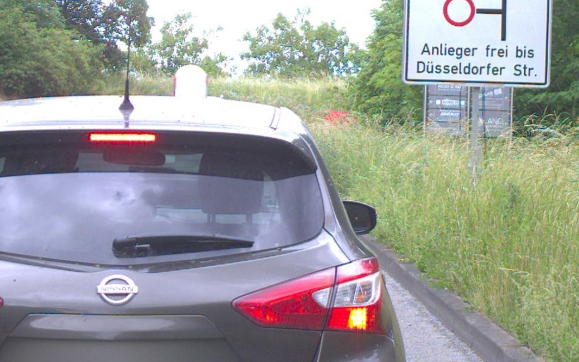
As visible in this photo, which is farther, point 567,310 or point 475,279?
point 475,279

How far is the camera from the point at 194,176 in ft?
19.7

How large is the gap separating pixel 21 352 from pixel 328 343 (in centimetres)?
88

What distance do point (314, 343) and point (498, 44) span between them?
16477 millimetres

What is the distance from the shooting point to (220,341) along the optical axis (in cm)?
584

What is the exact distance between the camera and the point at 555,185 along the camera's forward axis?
1459 cm

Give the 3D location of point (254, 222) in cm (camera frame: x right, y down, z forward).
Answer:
(-10, 12, 597)

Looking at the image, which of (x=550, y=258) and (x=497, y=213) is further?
(x=497, y=213)

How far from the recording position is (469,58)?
22195 millimetres

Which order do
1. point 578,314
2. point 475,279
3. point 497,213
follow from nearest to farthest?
point 578,314
point 475,279
point 497,213

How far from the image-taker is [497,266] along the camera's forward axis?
14261 millimetres

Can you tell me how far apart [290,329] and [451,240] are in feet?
35.7

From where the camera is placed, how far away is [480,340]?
1310 centimetres

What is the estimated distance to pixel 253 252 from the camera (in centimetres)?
593

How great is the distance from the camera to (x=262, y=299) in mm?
5836

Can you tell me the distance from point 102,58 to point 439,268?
57818 mm

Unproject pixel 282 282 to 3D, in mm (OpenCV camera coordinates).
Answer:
(-20, 286, 5876)

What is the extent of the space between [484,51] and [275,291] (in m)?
16.5

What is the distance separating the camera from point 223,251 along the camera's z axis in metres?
5.95

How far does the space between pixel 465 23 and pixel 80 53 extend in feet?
172

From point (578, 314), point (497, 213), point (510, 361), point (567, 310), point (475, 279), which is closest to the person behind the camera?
point (567, 310)

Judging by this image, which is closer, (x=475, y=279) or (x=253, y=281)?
(x=253, y=281)

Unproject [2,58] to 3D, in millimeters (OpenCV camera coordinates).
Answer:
(-9909, -4186, 70858)
